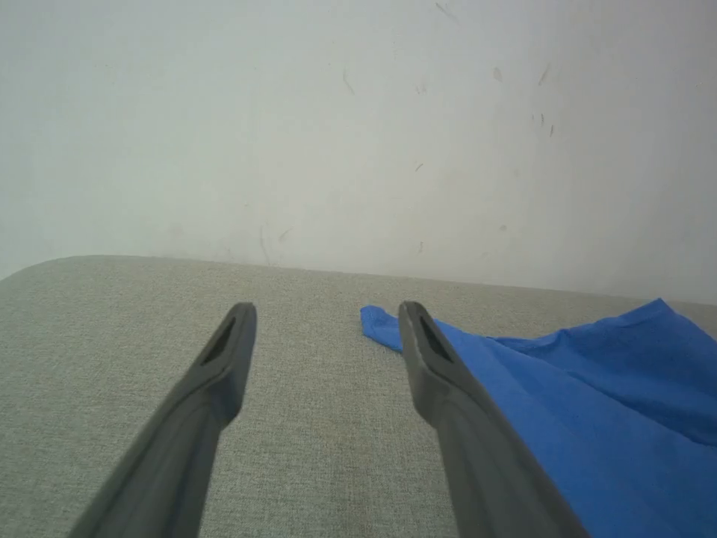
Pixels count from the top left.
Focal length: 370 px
### How much distance separates the camera from the white wall at (313, 113)? Tell me briefly.
Around 51.6 centimetres.

### How much distance separates the camera from the point at (403, 217)? Answer in a sentence.
I'd say 59.1 centimetres.

### Does the point at (181, 81) appear closer to the camera than the point at (615, 181) in this picture? Return a boolean.
true

### From this vantage point, how far off is the point at (641, 37)? Tell me briefly.
Close to 47.8 centimetres.

### What depth would a depth sensor at the camera report for the point at (24, 328)? Answer in a sentence.
It's about 31.1 centimetres away.

### How far apart are the point at (403, 217) and the white wall at (313, 113) in real space, point to point? Tell me briefly.
Around 20.8 centimetres.

### The point at (544, 376) closer than the point at (317, 331)? Return a boolean.
true

